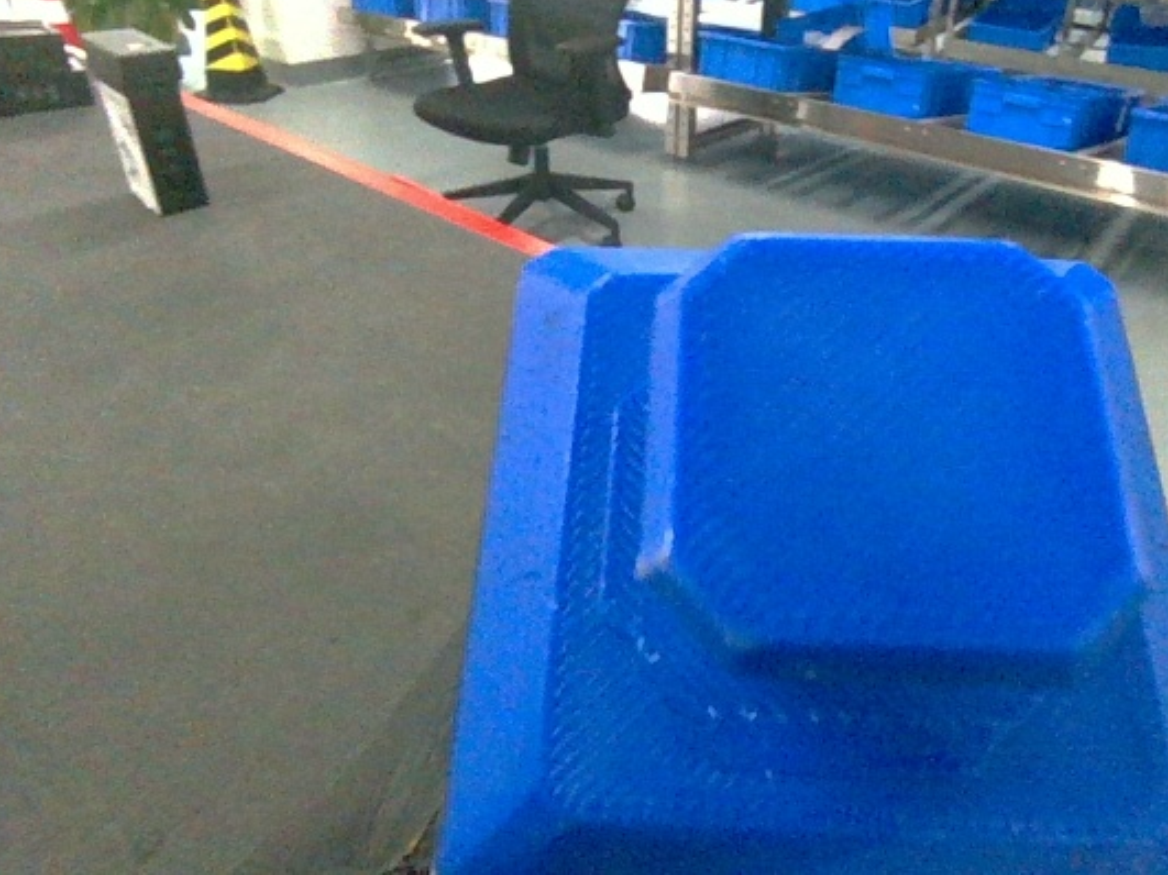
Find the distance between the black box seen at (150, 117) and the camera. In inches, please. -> Approximately 29 in.
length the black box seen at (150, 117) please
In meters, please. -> Looks like 0.15 m.
